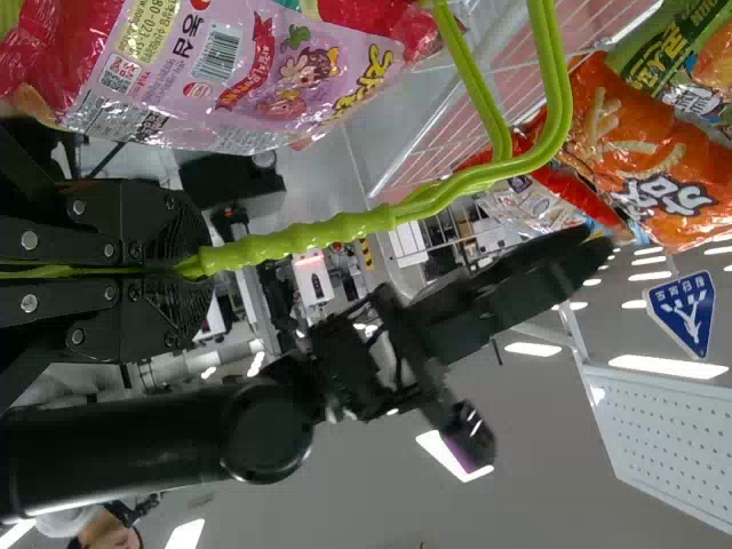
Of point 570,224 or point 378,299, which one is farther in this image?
point 570,224

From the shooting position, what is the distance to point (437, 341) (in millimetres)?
349

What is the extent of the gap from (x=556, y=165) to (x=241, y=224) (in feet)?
7.907

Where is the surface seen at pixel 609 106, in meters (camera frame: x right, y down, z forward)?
(0.211, -0.141, 0.385)

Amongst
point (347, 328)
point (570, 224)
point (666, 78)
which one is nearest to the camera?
point (666, 78)

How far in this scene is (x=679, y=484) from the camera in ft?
1.911

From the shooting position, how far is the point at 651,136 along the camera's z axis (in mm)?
379

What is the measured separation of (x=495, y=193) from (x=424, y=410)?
307 mm

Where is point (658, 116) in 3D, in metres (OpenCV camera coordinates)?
(0.249, -0.131, 0.377)

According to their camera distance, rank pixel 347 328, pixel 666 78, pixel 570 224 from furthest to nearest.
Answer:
pixel 570 224, pixel 347 328, pixel 666 78

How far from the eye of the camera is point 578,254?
0.305m

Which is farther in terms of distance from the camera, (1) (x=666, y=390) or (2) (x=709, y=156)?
(1) (x=666, y=390)

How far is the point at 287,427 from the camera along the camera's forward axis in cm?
37.5

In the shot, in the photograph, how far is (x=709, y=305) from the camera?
8.100ft

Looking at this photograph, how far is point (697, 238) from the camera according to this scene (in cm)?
43.8

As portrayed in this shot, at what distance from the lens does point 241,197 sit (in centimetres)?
253.9

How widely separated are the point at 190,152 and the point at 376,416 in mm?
2407

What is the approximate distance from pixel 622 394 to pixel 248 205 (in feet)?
7.760

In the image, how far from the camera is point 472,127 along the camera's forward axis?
1.717 ft

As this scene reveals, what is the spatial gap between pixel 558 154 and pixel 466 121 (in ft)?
0.351

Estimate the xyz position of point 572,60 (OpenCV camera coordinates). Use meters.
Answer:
(0.179, -0.182, 0.385)

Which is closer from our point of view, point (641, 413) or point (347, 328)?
point (347, 328)

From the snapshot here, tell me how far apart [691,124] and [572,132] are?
0.301ft
